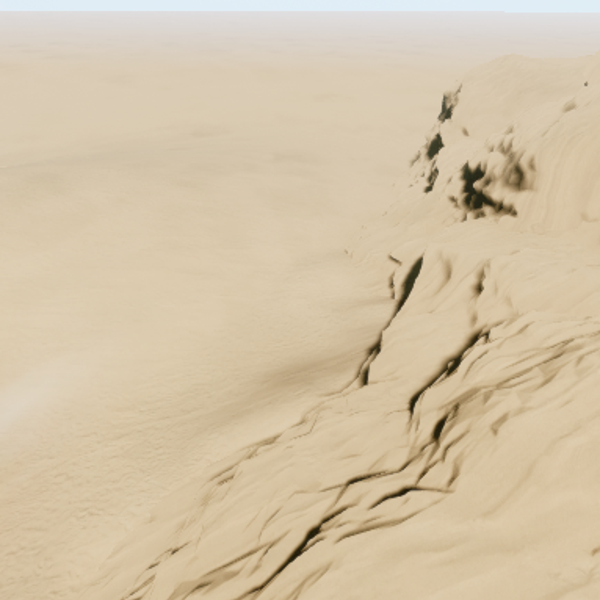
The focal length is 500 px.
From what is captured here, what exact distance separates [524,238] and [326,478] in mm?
17290

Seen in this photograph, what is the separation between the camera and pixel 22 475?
27.1 meters

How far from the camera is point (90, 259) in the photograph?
38662mm

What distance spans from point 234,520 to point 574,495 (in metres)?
11.0

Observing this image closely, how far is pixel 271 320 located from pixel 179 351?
22.1 feet

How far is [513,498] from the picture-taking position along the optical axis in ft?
42.2

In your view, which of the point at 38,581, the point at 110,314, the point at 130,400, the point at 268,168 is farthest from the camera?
the point at 268,168

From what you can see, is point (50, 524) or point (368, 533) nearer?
point (368, 533)

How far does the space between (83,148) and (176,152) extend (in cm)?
2244

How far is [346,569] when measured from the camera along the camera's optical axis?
12720mm

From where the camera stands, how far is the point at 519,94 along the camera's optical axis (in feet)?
162

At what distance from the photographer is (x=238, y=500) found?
1846 centimetres

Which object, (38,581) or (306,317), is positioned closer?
(38,581)

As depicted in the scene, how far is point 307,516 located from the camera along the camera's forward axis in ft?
53.1

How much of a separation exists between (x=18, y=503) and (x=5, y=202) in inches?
1052

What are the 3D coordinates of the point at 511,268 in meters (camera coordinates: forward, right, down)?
(21.80, 9.62, -1.45)

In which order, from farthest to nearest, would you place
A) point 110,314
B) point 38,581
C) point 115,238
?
point 115,238 → point 110,314 → point 38,581

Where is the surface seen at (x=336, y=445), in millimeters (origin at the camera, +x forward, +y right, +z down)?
(19158, 1439, 5423)

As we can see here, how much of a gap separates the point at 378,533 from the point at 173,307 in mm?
26259

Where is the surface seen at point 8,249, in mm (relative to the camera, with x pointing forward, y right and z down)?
(38222, -20678, -3751)

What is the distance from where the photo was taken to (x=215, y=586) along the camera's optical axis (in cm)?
1558

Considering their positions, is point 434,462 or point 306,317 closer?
point 434,462

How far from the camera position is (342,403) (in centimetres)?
2122
